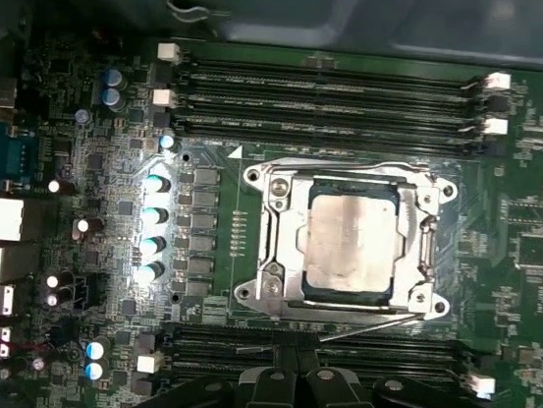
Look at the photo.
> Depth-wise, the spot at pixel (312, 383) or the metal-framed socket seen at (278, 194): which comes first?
the spot at pixel (312, 383)
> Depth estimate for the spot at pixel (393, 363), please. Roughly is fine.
186mm
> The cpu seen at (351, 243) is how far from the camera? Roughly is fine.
181mm
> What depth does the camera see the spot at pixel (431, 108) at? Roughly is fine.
187mm
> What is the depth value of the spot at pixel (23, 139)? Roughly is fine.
181mm
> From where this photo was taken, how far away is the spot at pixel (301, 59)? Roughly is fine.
187mm
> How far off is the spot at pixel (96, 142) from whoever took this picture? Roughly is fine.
185mm
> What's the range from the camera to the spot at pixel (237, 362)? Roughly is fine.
183mm
